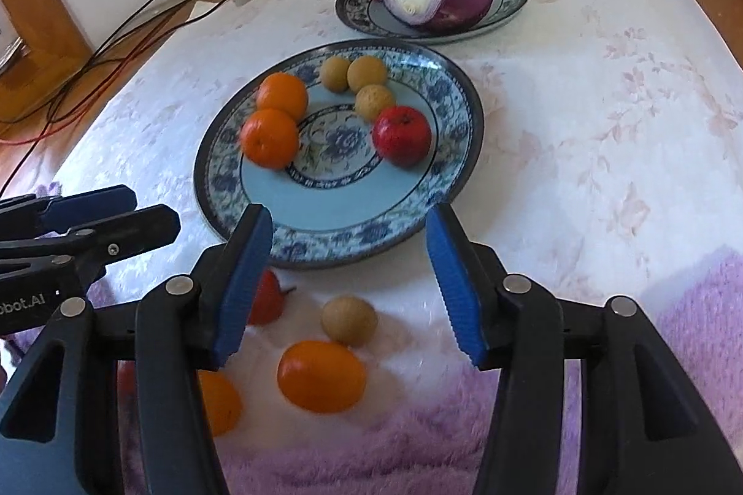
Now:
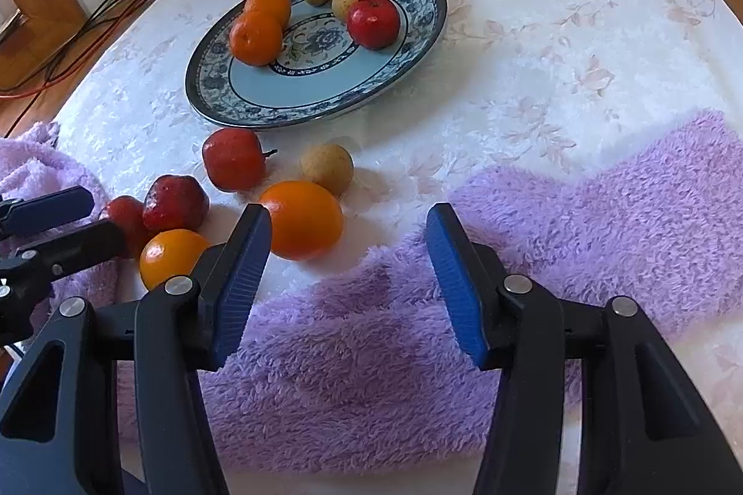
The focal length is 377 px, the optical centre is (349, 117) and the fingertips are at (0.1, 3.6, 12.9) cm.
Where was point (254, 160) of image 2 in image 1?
[273, 303]
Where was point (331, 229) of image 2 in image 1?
[351, 391]
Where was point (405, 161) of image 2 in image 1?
[430, 309]
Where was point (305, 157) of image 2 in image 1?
[326, 310]
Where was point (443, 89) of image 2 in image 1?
[473, 222]
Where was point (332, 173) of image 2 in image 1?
[356, 332]
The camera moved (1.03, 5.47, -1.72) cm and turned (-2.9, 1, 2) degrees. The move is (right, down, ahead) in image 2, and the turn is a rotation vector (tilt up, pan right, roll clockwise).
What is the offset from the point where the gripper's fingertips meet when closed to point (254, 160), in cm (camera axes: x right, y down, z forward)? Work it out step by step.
Same point in image 1: (273, 303)
Lens distortion: too large to triangulate
Depth by eye ≈ 16.7 cm
Right of the camera = (x − centre x) × depth ÷ focal length = (254 − 349) × 16.7 ÷ 377 = -4.2 cm
Down from the camera = (y − centre y) × depth ÷ focal length = (160 − 117) × 16.7 ÷ 377 = 1.9 cm
From the fingertips = (right, down, depth) − fingertips = (-4.2, 1.9, 16.7) − (0.1, 3.6, 12.9) = (-4.3, -1.7, 3.8) cm
Would closing now pinch that exact spot? no
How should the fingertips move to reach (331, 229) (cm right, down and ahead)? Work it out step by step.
Same point in image 1: (351, 391)
Lens distortion: too large to triangulate
Depth by eye ≈ 13.3 cm
Right of the camera ≈ -0.6 cm
Down from the camera ≈ 4.1 cm
From the fingertips = (right, down, depth) − fingertips = (-0.6, 4.1, 13.3) − (0.1, 3.6, 12.9) = (-0.7, 0.5, 0.4) cm
Would closing now pinch that exact spot? yes
